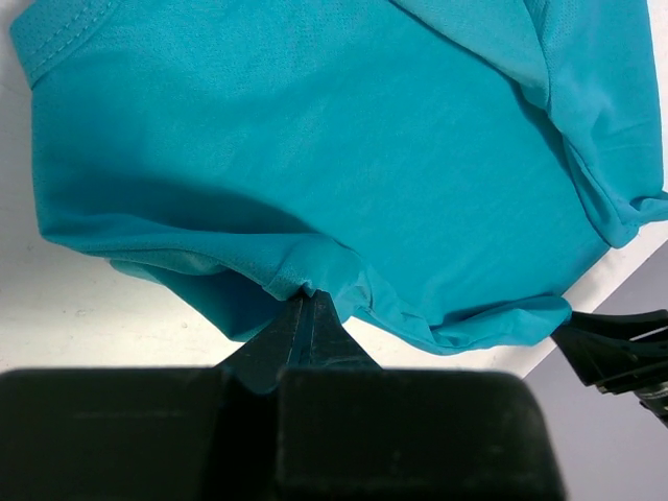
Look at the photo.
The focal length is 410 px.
[INFO] the spot at 257,336 depth: 99 mm
[INFO] the spot at 291,56 distance to camera: 156 mm
[INFO] range to the spot at 300,280: 153 mm
[INFO] larger camera distance the spot at 147,30 or the spot at 588,408: the spot at 588,408
[INFO] depth to the spot at 487,23: 178 mm
[INFO] the spot at 291,56 to the spot at 588,408 dist: 843 mm
